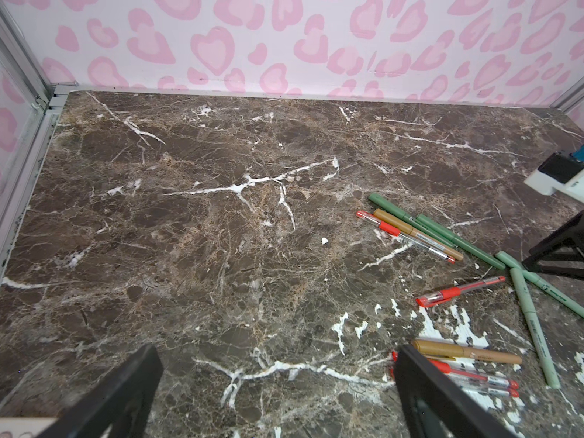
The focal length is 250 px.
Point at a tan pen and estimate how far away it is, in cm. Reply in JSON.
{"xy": [381, 214], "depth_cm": 36.8}
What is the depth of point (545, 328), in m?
0.332
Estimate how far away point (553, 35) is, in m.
0.512
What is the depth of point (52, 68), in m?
0.411
